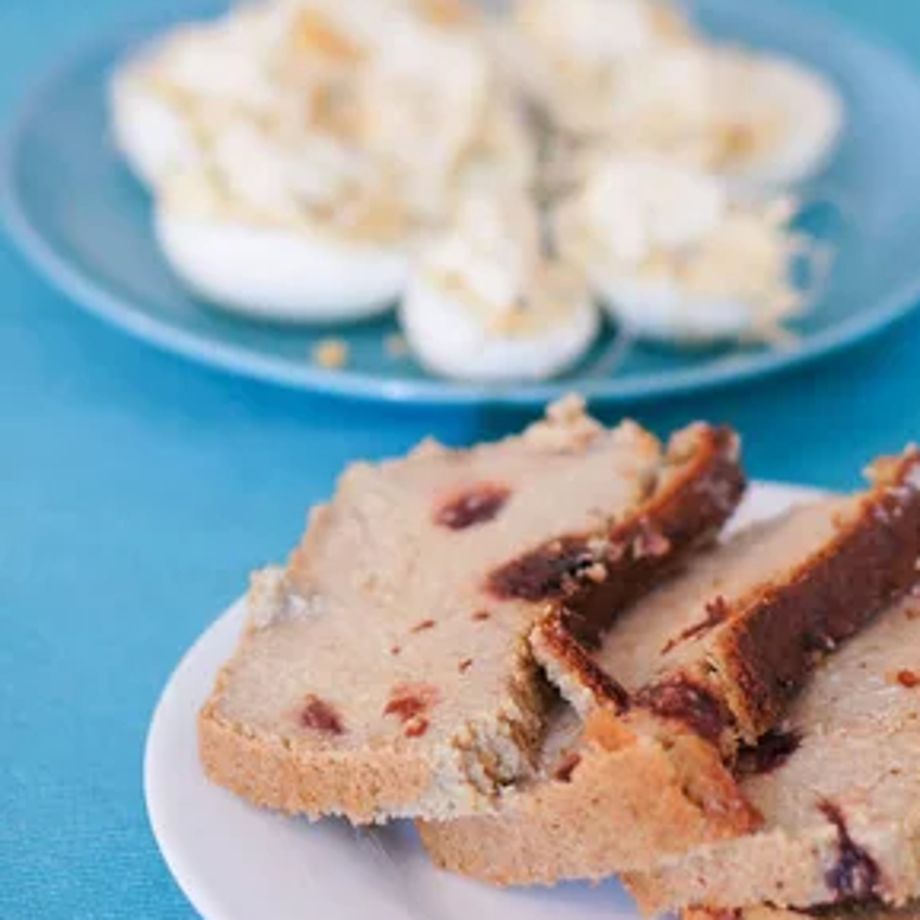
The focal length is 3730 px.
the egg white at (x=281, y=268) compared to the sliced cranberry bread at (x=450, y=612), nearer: sliced cranberry bread
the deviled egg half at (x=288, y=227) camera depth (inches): 29
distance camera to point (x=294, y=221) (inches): 29
